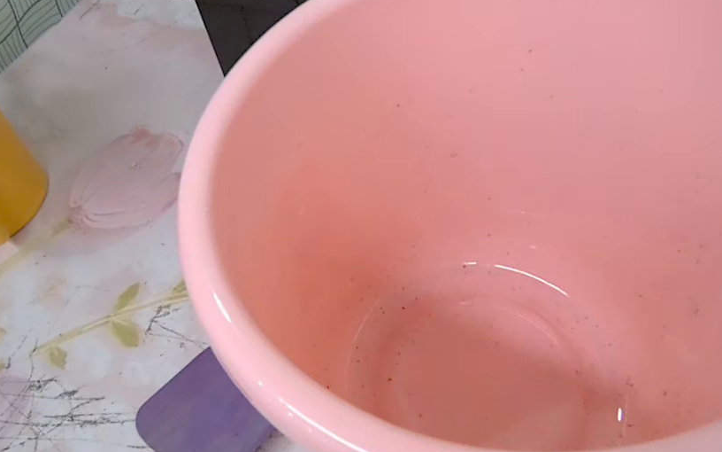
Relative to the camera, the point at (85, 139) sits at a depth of 51.6 centimetres.
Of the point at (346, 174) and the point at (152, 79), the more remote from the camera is the point at (152, 79).
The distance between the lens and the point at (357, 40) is 26.3 centimetres.
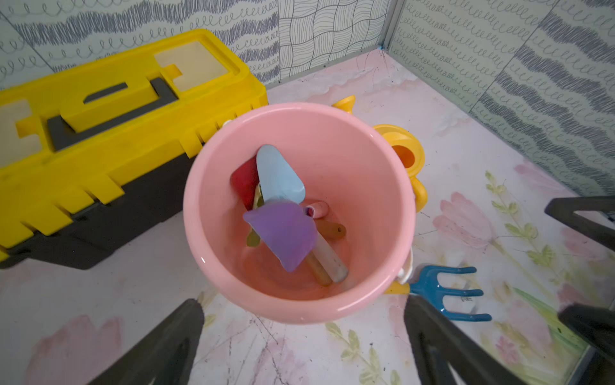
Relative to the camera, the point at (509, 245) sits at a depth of 38.2 centimetres.
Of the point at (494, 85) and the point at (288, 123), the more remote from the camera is the point at (494, 85).
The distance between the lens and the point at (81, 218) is 24.3 centimetres.
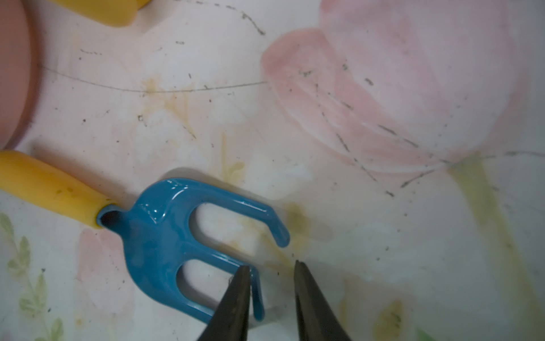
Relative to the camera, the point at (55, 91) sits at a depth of 14.4 centimetres.
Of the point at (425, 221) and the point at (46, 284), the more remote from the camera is the point at (46, 284).
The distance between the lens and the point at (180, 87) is 11.6 centimetres.
